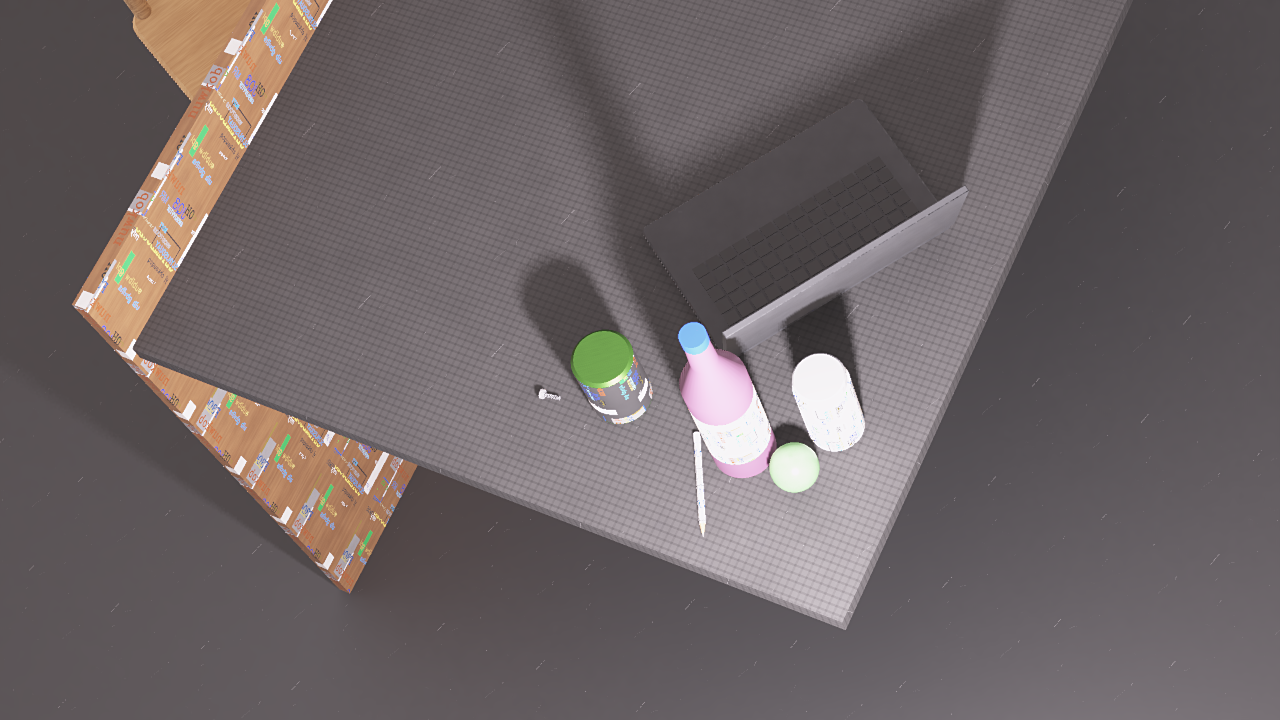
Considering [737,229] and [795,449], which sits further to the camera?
[737,229]

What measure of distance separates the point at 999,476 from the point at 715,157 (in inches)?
36.06

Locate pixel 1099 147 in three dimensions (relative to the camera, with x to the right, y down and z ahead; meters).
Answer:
(0.724, -0.335, 3.954)

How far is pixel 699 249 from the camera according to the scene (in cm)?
301.1

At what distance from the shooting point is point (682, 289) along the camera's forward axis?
2.993m

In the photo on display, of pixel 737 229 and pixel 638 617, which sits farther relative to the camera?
pixel 638 617

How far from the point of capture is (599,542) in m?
3.852

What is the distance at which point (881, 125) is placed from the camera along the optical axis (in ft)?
9.946

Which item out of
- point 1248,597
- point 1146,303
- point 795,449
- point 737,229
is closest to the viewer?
point 795,449

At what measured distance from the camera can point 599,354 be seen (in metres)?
2.868

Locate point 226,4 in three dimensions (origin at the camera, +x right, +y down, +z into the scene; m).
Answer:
(-0.637, -0.548, 3.869)

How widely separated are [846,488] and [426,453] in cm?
50.9

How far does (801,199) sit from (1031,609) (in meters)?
0.932

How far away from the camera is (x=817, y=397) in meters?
2.754

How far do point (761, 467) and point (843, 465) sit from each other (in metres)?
0.094

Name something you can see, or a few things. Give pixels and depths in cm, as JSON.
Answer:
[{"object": "jar", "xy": [827, 402], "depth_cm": 275.5}, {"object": "bottle", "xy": [724, 406], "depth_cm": 271.6}]

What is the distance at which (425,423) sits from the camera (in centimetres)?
300.6

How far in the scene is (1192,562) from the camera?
143.06 inches
